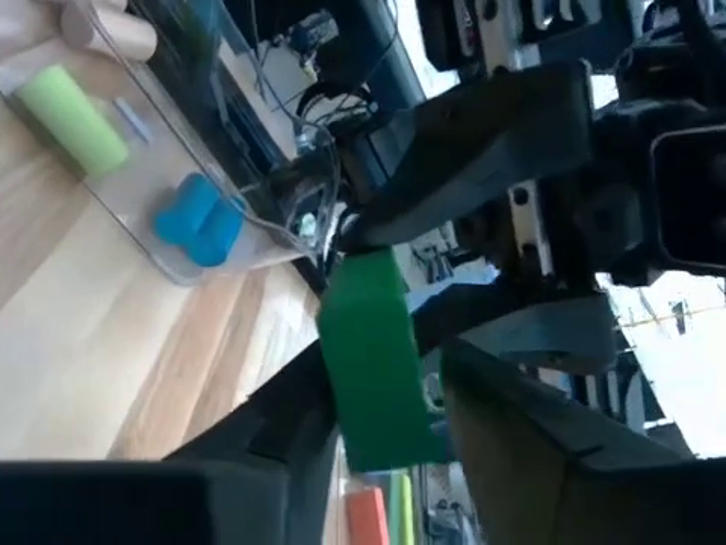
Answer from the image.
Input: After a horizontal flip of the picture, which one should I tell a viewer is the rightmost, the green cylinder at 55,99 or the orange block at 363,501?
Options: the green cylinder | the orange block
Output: the green cylinder
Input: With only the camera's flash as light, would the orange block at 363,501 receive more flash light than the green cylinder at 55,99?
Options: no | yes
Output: no
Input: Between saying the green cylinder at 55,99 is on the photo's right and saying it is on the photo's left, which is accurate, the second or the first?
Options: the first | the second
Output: the second
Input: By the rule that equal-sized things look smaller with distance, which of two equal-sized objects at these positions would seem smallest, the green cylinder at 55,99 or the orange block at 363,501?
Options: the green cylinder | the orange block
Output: the orange block
